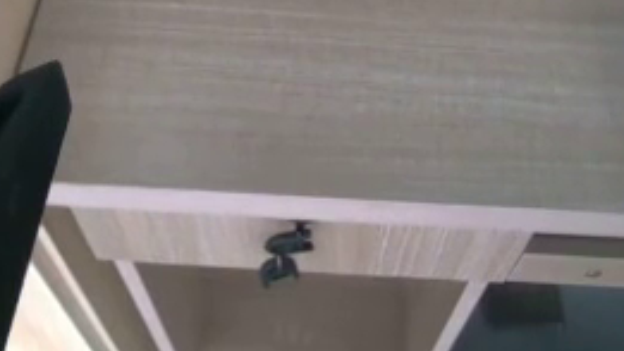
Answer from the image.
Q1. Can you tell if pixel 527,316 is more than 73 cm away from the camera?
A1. yes

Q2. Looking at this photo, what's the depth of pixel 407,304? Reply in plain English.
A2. The depth of pixel 407,304 is 93.9 cm.

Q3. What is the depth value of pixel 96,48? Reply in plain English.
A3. Along the camera's viewing axis, pixel 96,48 is 46.0 cm out.

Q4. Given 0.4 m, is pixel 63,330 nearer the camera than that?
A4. no

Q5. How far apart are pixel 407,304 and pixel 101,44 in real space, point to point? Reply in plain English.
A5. Going straight from pixel 407,304 to pixel 101,44 covers 58.0 cm.

